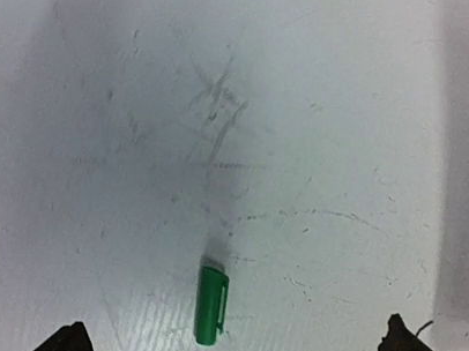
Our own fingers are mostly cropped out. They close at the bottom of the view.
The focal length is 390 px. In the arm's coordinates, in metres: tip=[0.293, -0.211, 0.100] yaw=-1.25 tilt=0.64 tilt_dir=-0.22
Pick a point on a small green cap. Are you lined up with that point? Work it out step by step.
Small green cap: at (213, 282)
Where the gripper would land if it went straight down: (164, 267)
Offset right in the picture: about 0.025 m
Offset up in the picture: about -0.008 m
Picture right, in the arm's axes = (cos(yaw), sin(yaw)) = (cos(-1.25), sin(-1.25)) = (0.315, -0.949)
Picture up, in the arm's axes = (-sin(yaw), cos(yaw)) = (0.949, 0.315)
Move = offset right * picture right + offset up * picture up = 0.025 * (0.315, -0.949) + (-0.008) * (0.949, 0.315) = (0.000, -0.026) m
New position = tip + move = (0.293, -0.211) + (0.000, -0.026) = (0.293, -0.237) m
Length of the move = sqrt(0.000^2 + (-0.026)^2) = 0.026 m
Lined up (within 0.02 m)? 0.026 >= 0.02, so no
